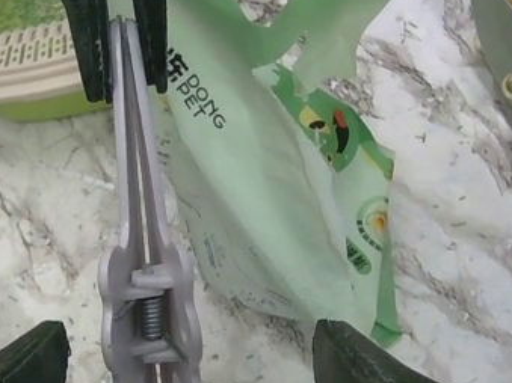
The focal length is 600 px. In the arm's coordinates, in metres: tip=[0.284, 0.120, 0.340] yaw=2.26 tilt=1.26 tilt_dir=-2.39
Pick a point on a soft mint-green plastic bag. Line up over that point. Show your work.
Soft mint-green plastic bag: pixel (280, 174)
Going straight down, the gripper lands at: (193, 335)
Offset right in the picture ≈ 0.020 m
Offset up in the picture ≈ 0.118 m
Picture right, in the arm's axes = (cos(yaw), sin(yaw)) = (cos(2.26), sin(2.26)) = (-0.636, 0.772)
Picture up, in the arm's axes = (-sin(yaw), cos(yaw)) = (-0.772, -0.636)
Move = offset right × picture right + offset up × picture up = 0.020 × (-0.636, 0.772) + 0.118 × (-0.772, -0.636) = (-0.104, -0.060) m
New position = tip + move = (0.284, 0.120) + (-0.104, -0.060) = (0.180, 0.060) m
Distance to move = √((-0.104)² + (-0.060)²) = 0.120 m
Lined up before the move (within 0.02 m)? 0.120 ≥ 0.02, so no
